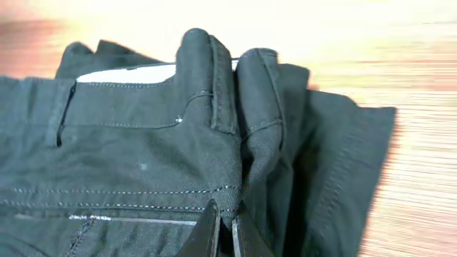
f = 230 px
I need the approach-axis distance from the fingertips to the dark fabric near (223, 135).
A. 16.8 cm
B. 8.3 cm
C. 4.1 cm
C
